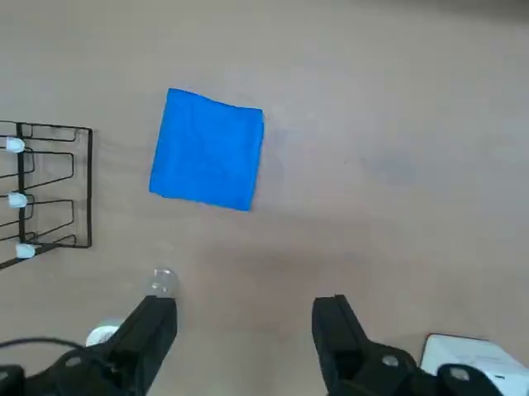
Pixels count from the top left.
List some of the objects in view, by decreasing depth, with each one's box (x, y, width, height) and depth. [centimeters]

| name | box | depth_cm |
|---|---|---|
| clear plastic bottle | [86, 268, 93, 78] | 62.0 |
| black wire rack | [0, 120, 93, 136] | 60.9 |
| blue cloth | [150, 88, 114, 122] | 56.7 |

